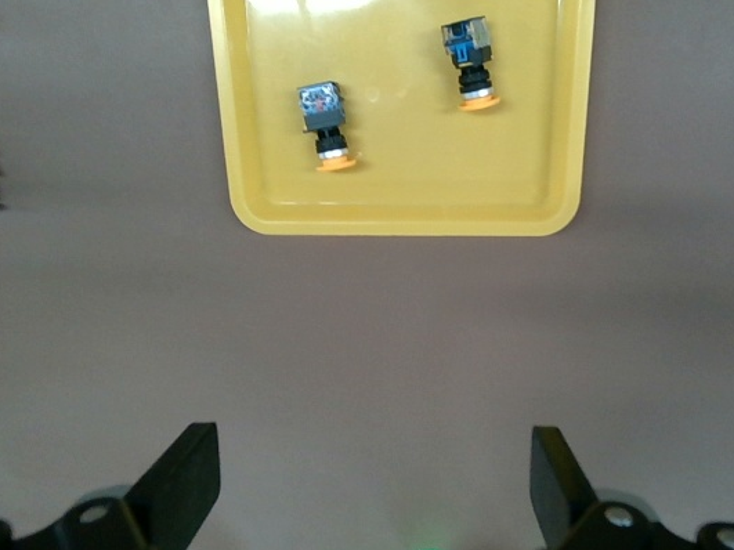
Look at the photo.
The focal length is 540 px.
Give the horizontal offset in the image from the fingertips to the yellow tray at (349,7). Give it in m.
The left-right offset of the yellow tray with respect to the end effector is 0.05 meters to the left.
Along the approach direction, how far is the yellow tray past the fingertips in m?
The yellow tray lies ahead of the gripper tips, along the gripper axis, by 0.35 meters.
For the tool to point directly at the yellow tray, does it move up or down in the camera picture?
In image space, the end effector points at the yellow tray after moving up.
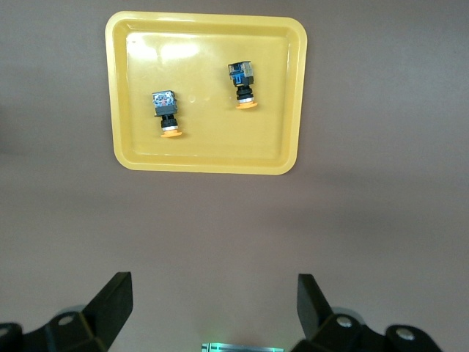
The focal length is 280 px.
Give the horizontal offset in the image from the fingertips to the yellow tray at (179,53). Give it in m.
The left-right offset of the yellow tray with respect to the end effector is 0.08 meters to the left.
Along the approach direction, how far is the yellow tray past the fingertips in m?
The yellow tray lies ahead of the gripper tips, along the gripper axis, by 0.36 meters.
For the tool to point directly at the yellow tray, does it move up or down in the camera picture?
In image space, the end effector points at the yellow tray after moving up.
